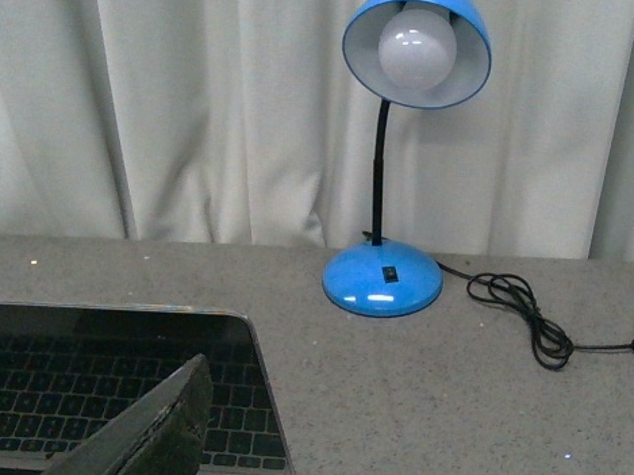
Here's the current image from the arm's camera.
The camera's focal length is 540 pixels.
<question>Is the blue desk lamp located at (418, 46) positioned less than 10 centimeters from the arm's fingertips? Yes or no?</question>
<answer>no</answer>
